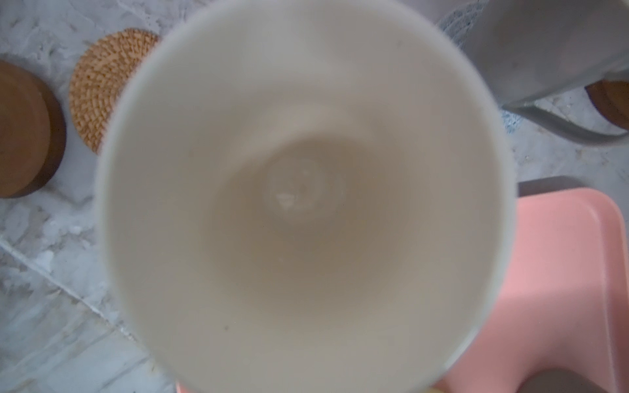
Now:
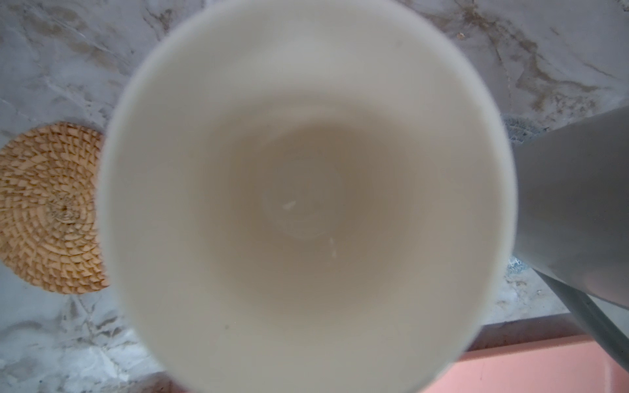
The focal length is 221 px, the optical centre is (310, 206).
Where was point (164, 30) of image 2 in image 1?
out of view
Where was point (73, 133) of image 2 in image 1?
[138, 36]
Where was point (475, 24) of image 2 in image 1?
out of view
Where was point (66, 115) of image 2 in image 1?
[131, 26]
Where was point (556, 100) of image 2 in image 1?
out of view
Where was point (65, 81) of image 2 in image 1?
[131, 0]
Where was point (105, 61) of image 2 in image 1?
out of view
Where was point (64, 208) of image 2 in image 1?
hidden
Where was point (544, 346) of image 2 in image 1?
[534, 198]
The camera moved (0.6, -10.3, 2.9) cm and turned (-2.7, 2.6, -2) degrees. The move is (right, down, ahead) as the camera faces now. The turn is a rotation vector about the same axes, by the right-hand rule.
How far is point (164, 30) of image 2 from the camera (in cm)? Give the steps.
Same point in image 1: out of view, so can't triangulate
Estimated depth ~ 14.7 cm
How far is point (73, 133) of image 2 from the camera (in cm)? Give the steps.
Same point in image 1: (138, 36)
Lens distortion: small, but non-square pixels can throw off triangulation
Estimated depth ~ 14.4 cm
